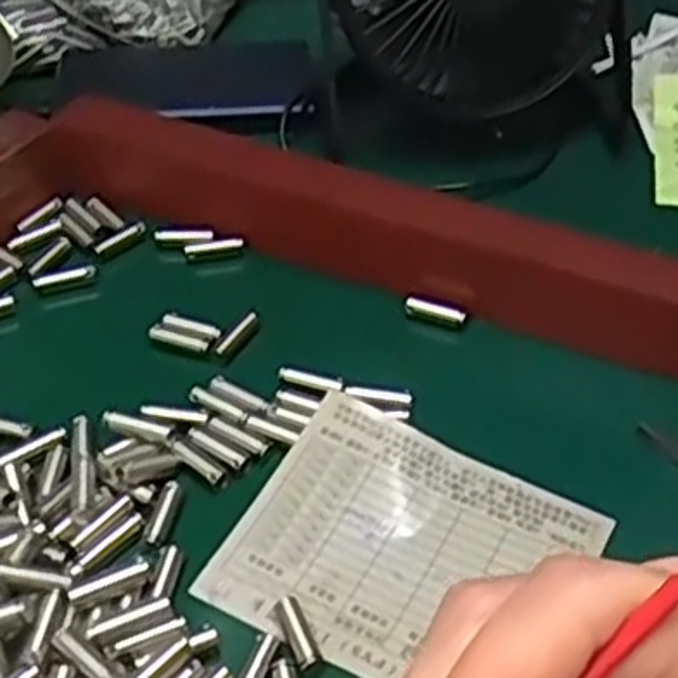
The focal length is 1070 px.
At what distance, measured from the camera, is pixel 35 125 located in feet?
1.51

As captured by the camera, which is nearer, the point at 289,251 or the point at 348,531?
the point at 348,531

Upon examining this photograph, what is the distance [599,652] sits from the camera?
166mm

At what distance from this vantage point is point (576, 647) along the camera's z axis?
16.5 cm

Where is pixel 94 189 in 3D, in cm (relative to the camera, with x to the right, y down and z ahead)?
(-10.7, -6.6, 47.2)

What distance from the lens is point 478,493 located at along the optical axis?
357mm

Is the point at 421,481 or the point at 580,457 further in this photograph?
the point at 580,457

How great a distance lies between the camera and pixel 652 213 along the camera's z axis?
0.48m

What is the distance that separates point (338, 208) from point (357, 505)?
0.13m

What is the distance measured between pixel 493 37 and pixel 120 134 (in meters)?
0.17

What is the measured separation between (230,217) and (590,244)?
6.17 inches

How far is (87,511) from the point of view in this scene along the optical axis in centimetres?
34.6

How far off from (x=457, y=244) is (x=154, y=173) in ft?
0.46

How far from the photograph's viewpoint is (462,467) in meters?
0.36

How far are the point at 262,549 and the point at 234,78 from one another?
30.4cm

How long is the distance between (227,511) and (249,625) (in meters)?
0.04

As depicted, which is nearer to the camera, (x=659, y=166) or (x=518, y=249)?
(x=518, y=249)

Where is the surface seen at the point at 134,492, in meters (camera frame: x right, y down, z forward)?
(-0.068, 0.051, 0.357)

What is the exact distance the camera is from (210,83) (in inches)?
22.44

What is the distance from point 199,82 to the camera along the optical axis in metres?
0.57

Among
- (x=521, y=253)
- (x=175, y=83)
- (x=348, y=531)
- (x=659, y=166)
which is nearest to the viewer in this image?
(x=348, y=531)

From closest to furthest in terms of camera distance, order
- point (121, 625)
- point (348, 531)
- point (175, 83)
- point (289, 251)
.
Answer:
point (121, 625)
point (348, 531)
point (289, 251)
point (175, 83)

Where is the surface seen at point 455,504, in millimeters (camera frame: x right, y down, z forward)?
(39, 55, 356)
